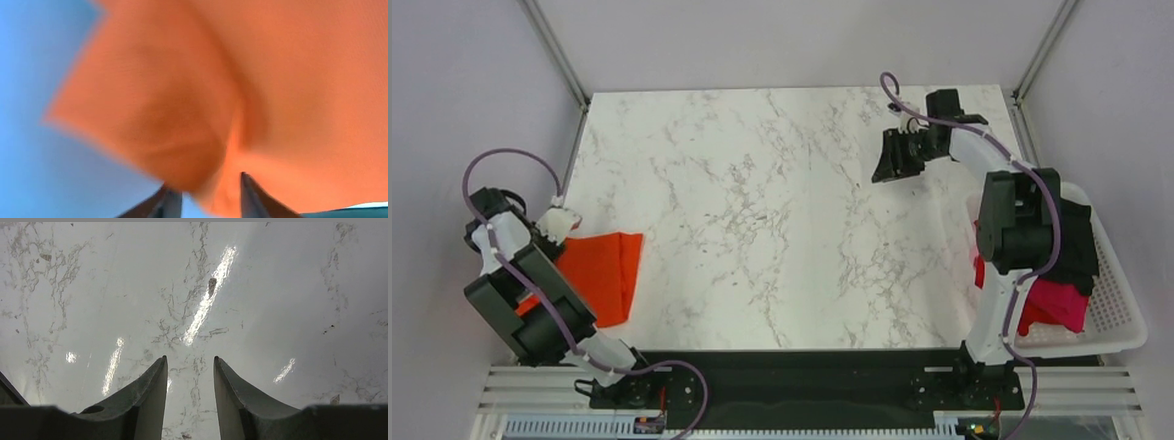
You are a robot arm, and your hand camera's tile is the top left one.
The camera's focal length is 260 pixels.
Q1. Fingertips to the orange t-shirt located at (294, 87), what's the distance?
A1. Around 7.0 centimeters.

